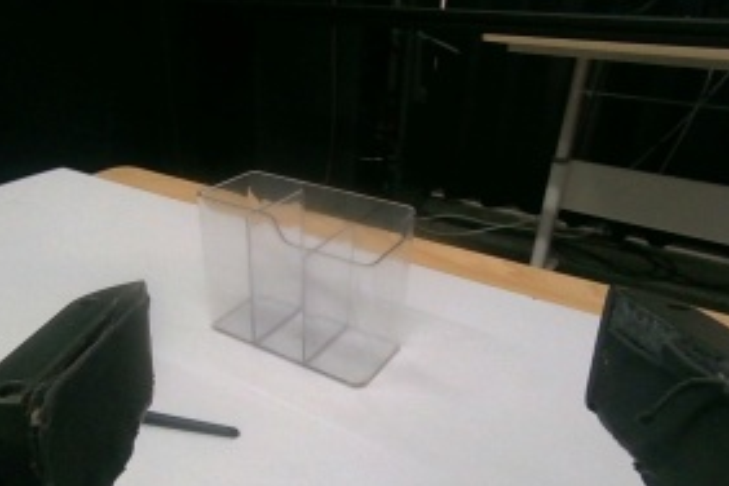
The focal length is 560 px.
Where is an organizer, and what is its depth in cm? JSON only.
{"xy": [308, 311], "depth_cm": 34.4}
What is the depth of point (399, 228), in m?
0.35
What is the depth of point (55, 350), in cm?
7.1
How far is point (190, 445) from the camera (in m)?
0.30
